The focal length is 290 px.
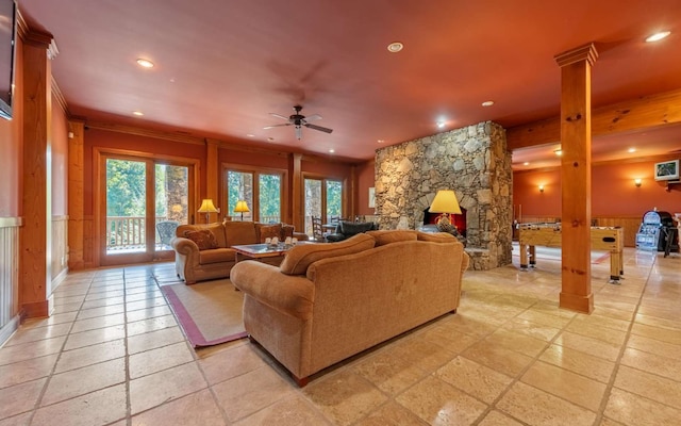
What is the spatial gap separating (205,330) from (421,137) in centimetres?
546

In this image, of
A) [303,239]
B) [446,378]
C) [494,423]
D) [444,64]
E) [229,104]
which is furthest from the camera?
[303,239]

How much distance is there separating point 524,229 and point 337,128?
3.77m

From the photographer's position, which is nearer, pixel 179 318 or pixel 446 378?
pixel 446 378

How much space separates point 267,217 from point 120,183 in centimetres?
321

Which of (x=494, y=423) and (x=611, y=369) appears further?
(x=611, y=369)

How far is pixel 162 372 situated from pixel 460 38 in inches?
140

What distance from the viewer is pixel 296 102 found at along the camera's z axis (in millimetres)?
4258

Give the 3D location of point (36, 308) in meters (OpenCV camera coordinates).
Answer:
(-2.89, 0.91, 2.75)

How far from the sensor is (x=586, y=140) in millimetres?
2908

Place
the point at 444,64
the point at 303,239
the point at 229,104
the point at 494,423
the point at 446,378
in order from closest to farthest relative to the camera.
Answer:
the point at 494,423 < the point at 446,378 < the point at 444,64 < the point at 229,104 < the point at 303,239

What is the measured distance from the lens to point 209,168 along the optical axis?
6.47 m

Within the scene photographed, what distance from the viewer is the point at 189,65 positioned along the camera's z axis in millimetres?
3209

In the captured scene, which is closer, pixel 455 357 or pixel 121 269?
pixel 455 357

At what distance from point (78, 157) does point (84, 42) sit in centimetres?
323

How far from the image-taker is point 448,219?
483 cm

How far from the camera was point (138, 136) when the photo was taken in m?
5.73

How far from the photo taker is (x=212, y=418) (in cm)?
144

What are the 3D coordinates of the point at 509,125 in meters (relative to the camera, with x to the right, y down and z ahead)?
(3.09, -1.61, 5.30)

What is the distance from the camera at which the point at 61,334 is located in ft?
7.88

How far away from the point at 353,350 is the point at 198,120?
4907 mm

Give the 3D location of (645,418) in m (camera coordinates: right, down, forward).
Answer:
(1.51, 1.01, 1.43)

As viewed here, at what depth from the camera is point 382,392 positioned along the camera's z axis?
1646 mm
